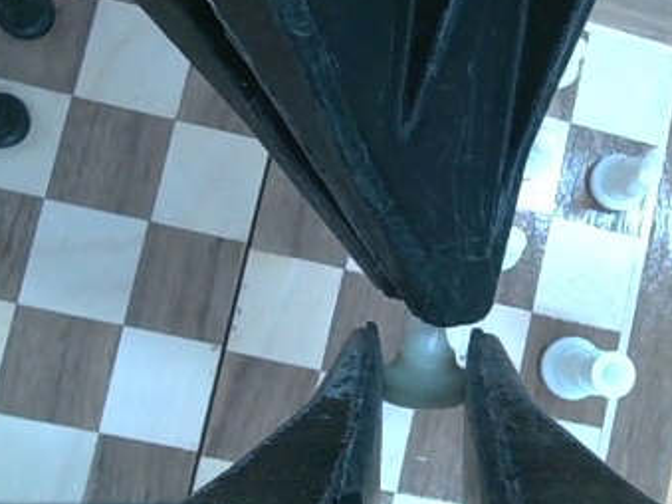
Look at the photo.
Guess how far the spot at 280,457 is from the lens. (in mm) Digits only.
93
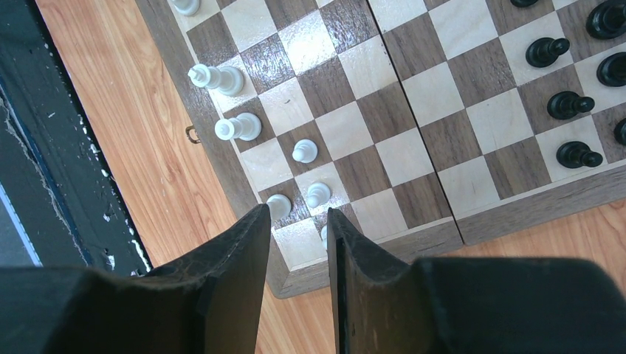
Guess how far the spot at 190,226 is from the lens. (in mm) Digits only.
278
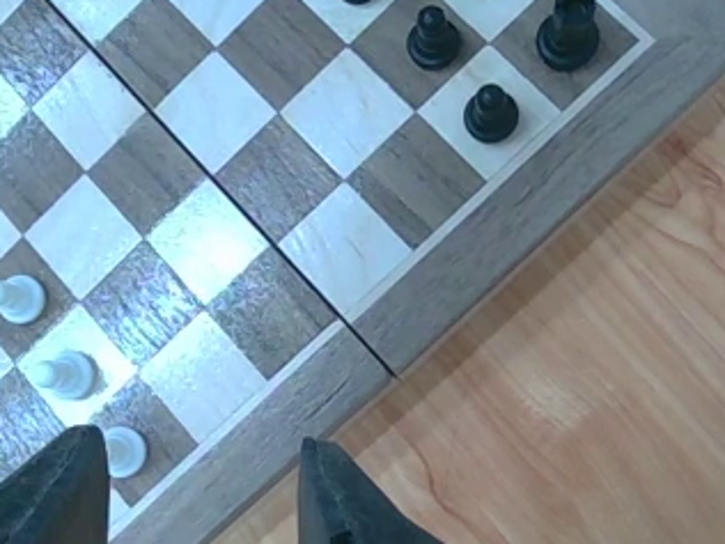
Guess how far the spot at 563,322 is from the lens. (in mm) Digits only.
317
